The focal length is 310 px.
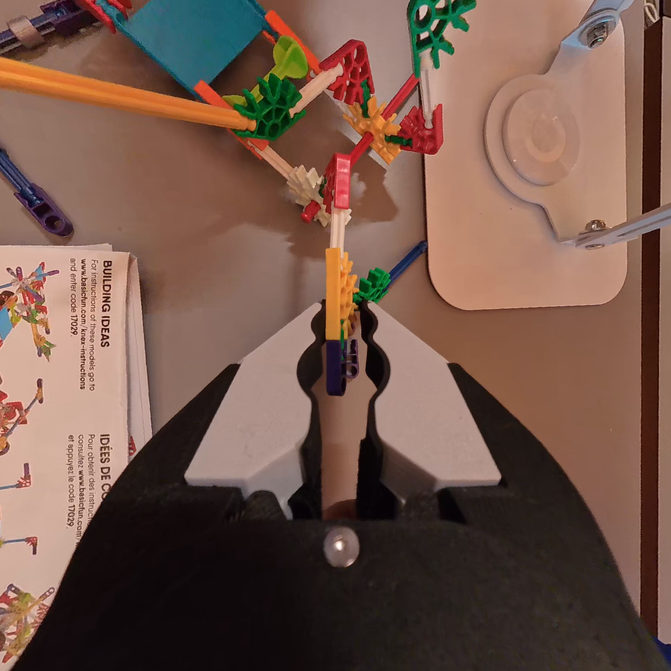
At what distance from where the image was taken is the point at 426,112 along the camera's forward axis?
0.155 metres

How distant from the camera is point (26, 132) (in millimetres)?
152

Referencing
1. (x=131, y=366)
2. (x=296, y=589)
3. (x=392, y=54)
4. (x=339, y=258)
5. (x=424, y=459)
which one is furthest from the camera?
(x=392, y=54)

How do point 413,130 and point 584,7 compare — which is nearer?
point 413,130

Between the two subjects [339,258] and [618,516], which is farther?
[618,516]

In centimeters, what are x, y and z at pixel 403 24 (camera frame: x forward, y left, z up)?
(19.0, -4.3, 19.4)

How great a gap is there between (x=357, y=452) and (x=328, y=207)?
142 mm

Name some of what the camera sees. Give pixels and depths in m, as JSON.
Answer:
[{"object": "toy model", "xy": [297, 97], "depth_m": 0.136}, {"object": "counter", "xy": [201, 189], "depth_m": 0.169}]

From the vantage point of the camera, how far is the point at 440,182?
0.196 metres

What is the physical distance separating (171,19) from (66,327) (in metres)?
0.150

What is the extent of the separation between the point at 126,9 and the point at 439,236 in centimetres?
20.4

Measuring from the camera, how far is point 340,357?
126 millimetres

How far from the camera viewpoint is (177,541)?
0.054 m

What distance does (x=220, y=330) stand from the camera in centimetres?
17.3

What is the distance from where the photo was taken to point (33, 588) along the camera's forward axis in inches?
5.39

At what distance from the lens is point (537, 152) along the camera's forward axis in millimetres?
201

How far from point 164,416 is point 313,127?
183 mm

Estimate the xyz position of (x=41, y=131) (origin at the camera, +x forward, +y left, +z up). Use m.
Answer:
(0.153, 0.141, 0.098)
